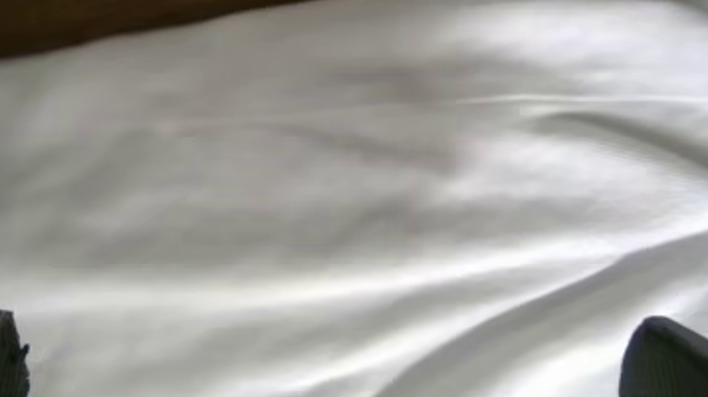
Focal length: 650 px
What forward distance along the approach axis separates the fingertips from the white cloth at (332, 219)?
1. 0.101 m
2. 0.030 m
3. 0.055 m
3
